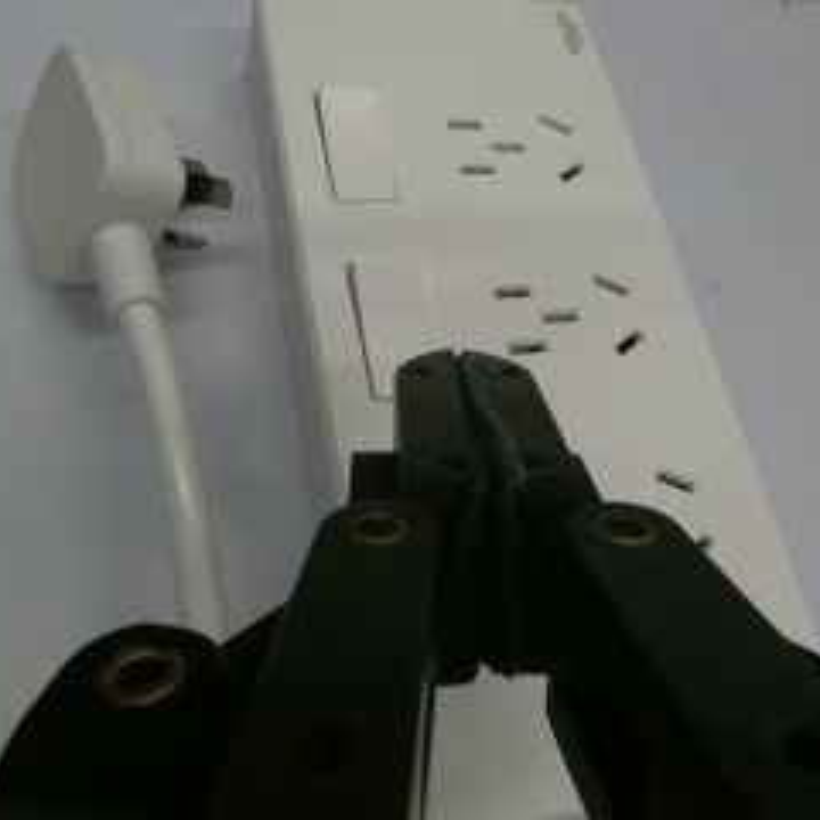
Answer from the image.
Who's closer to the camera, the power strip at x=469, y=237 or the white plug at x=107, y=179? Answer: The white plug, I think.
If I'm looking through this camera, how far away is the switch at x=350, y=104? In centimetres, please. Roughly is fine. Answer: Close to 16cm.
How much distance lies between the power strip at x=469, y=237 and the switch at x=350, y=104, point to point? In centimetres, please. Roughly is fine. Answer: ~4cm
